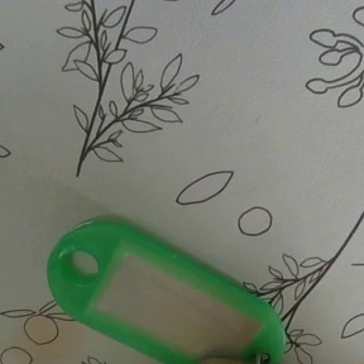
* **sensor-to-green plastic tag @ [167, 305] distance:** 3.8 inches
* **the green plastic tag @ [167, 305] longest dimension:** 2.0 inches
